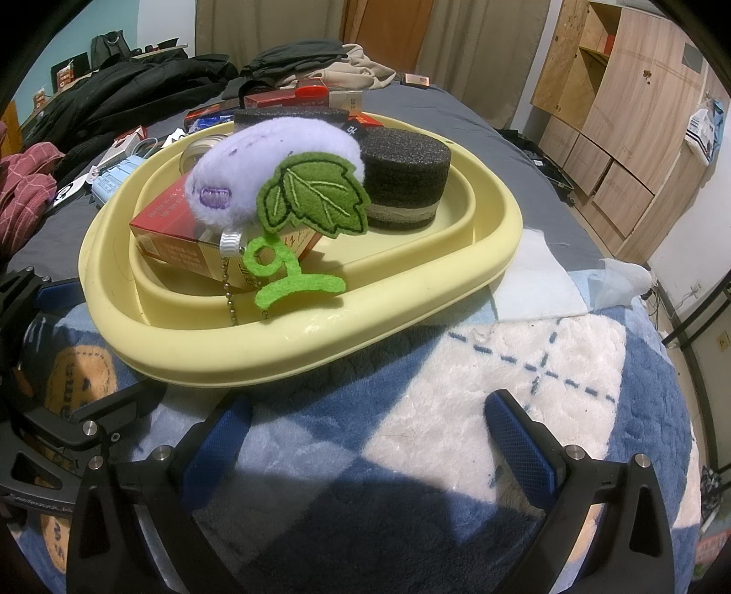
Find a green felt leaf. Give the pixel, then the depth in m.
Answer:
[315, 194], 0.075 m

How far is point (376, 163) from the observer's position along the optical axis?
0.132 m

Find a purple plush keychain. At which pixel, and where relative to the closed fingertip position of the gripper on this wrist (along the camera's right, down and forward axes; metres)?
(279, 160), offset (-0.027, -0.080, -0.058)

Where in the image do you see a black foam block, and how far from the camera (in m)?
(407,183), 0.137 m

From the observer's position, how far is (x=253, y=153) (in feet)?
0.228

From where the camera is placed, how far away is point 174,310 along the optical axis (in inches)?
3.57

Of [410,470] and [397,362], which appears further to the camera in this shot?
[397,362]

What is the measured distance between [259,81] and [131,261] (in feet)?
1.188

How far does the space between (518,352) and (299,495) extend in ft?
0.371

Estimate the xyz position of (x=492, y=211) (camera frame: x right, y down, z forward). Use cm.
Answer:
(7.2, -5.6, 14.5)

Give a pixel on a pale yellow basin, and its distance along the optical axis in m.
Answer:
[411,302], 0.089 m

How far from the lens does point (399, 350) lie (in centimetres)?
11.9

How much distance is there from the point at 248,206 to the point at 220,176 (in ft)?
0.048

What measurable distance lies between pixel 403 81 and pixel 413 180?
55.0 cm

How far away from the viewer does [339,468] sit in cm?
9.1

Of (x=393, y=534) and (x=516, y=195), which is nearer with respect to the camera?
(x=393, y=534)

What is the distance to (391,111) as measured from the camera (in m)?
0.331

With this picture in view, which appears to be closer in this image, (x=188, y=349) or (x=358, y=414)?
(x=188, y=349)

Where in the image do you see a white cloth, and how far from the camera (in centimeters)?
(535, 283), 14.6 centimeters

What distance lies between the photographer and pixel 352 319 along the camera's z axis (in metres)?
0.081

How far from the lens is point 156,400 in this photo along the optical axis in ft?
0.302

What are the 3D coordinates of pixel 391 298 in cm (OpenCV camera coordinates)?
(0.7, -0.3, 8.7)
